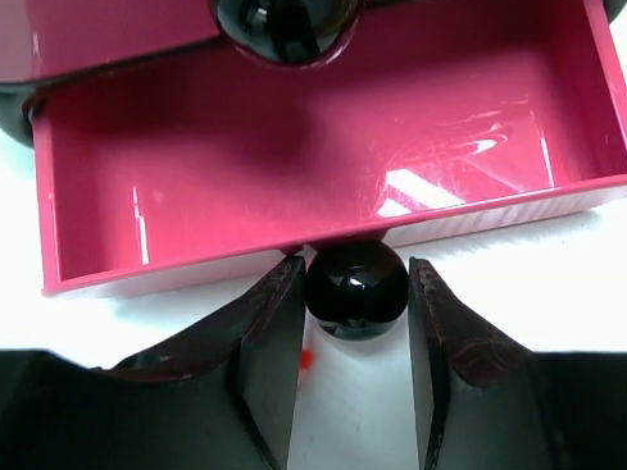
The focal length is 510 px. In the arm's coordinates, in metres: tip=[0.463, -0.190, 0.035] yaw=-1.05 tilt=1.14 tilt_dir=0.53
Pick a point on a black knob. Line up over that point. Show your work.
Black knob: pixel (354, 279)
Going straight down, the gripper lands at: (356, 270)
Offset right in the picture ~ 0.001 m
Offset up in the picture ~ -0.005 m
Picture right, in the arm's axes = (cos(yaw), sin(yaw)) = (cos(-1.05), sin(-1.05)) = (0.498, -0.867)
Picture up, in the arm's axes = (-sin(yaw), cos(yaw)) = (0.867, 0.498)
Move = offset right * picture right + offset up * picture up = 0.001 * (0.498, -0.867) + (-0.005) * (0.867, 0.498) = (-0.004, -0.003) m
Target = tip + move = (0.463, -0.190) + (-0.004, -0.003) = (0.459, -0.193) m
Length of the move = sqrt((-0.004)**2 + (-0.003)**2) = 0.005 m
Lined up to begin with (within 0.02 m)? 0.005 < 0.02, so yes
